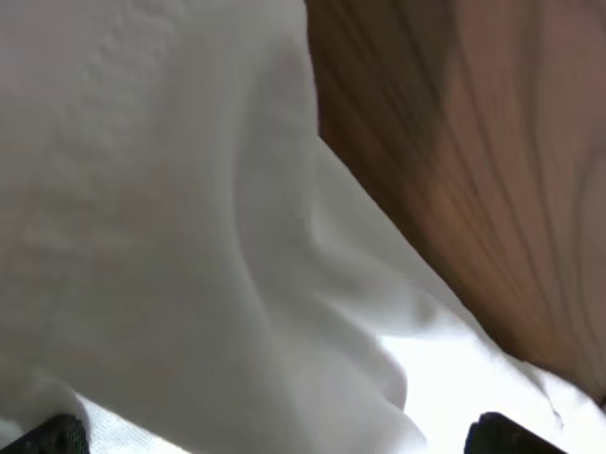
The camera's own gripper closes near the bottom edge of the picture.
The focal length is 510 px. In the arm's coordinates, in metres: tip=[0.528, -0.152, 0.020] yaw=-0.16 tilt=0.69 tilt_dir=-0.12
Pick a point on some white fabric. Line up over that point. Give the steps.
White fabric: at (130, 250)
Where the gripper would land: (224, 395)
Error right in the image ≈ -0.015 m
Error up in the image ≈ 0.035 m
Image right, in the arm's axes = (cos(yaw), sin(yaw)) = (cos(-0.16), sin(-0.16)) = (0.987, -0.159)
Image up, in the arm's axes = (-sin(yaw), cos(yaw)) = (0.159, 0.987)
Move = error right × image right + error up × image up = -0.015 × (0.987, -0.159) + 0.035 × (0.159, 0.987) = (-0.009, 0.037) m
Target = tip + move = (0.528, -0.152) + (-0.009, 0.037) = (0.519, -0.115) m
Length of the move = √((-0.009)² + 0.037²) = 0.038 m
Lined up before moving (within 0.02 m)? 0.038 ≥ 0.02, so no
